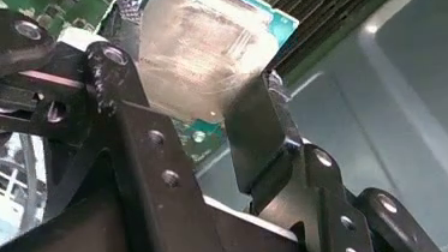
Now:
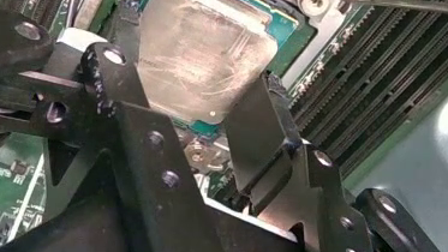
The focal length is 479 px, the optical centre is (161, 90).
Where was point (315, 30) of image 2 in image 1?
out of view
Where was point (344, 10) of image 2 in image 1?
out of view
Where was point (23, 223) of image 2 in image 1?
hidden
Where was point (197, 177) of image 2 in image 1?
hidden
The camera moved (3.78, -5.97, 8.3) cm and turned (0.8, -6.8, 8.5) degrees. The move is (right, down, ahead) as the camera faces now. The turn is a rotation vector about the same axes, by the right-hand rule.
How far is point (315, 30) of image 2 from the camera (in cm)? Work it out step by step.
Match in image 1: out of view, so can't triangulate
Depth ~ 15.3 cm
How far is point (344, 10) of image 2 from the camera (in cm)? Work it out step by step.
Match in image 1: out of view, so can't triangulate
Depth ~ 14.6 cm
